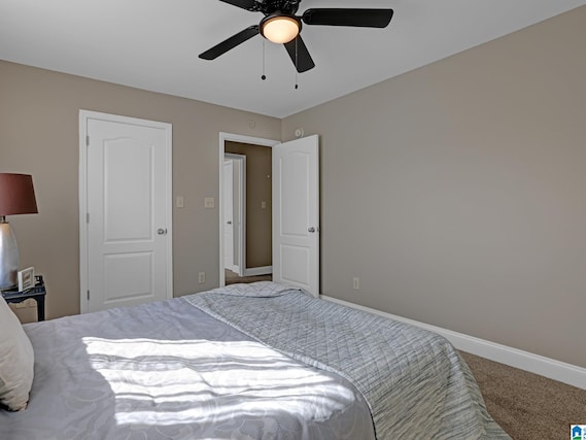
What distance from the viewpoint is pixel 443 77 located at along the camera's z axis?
3.05 metres

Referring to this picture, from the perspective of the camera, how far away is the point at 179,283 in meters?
3.86

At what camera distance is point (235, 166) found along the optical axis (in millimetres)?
6311

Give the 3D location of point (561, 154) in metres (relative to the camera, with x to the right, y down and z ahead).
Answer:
(1.83, -0.45, 2.43)

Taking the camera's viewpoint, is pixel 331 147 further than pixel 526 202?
Yes

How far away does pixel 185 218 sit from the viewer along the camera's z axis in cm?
392

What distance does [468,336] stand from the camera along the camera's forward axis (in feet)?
9.54

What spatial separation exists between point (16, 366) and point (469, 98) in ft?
10.7

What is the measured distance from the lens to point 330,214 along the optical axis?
162 inches

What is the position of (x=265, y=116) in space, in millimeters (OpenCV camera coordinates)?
(-377, -1378, 4610)

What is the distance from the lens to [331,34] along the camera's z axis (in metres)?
2.60

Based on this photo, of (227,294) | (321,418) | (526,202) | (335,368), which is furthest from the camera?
(526,202)

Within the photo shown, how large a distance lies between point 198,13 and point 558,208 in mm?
2787

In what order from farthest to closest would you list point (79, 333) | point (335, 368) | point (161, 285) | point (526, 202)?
point (161, 285), point (526, 202), point (79, 333), point (335, 368)

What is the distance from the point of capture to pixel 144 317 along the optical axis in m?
1.76

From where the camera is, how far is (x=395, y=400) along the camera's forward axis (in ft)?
3.96

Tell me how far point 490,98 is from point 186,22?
236 centimetres

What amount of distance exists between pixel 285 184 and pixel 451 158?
210 cm

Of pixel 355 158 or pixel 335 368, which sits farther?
pixel 355 158

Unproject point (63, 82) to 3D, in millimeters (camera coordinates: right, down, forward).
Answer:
(-2155, -1284, 3156)

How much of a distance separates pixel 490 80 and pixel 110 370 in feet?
10.3

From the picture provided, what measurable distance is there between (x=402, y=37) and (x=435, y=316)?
2341 mm

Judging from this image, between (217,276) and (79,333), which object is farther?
(217,276)
